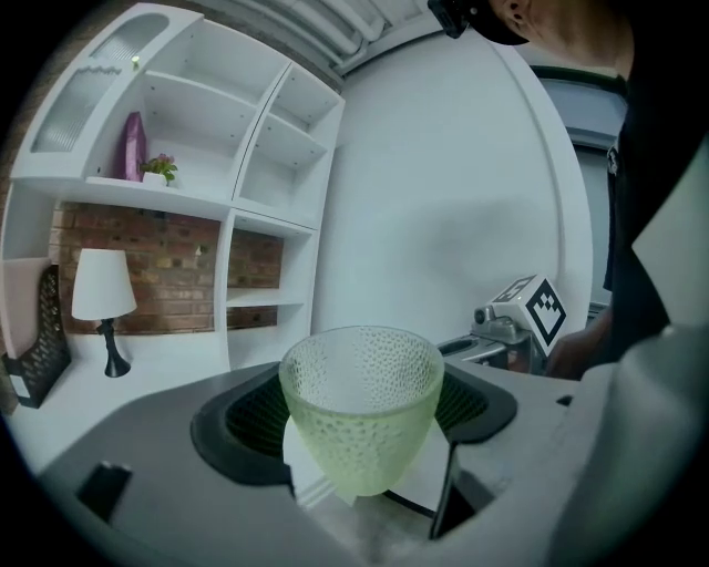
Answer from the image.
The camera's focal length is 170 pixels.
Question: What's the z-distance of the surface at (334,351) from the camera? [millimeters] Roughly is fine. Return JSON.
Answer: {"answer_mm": 107}

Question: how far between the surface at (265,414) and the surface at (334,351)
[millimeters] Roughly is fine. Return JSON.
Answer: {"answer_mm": 56}

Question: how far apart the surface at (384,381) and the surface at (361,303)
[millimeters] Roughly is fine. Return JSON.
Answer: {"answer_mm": 571}

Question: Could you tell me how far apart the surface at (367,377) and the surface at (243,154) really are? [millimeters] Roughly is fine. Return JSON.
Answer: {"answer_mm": 566}

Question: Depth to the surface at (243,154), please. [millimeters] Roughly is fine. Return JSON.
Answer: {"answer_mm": 336}

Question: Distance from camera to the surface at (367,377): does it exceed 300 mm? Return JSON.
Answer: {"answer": false}

